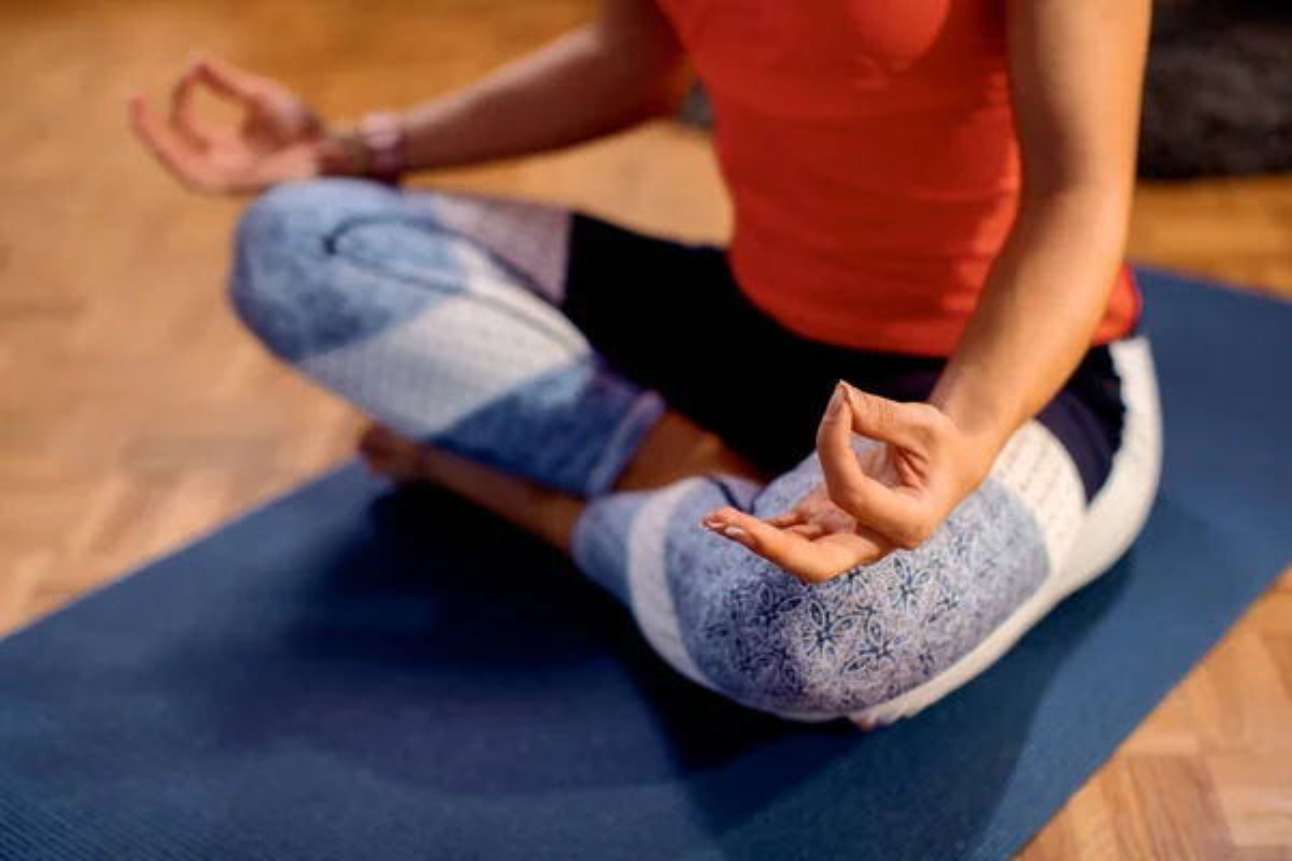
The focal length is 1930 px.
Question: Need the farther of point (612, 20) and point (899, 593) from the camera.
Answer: point (612, 20)

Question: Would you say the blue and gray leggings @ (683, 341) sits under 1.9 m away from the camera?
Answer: yes

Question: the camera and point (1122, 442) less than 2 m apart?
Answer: yes

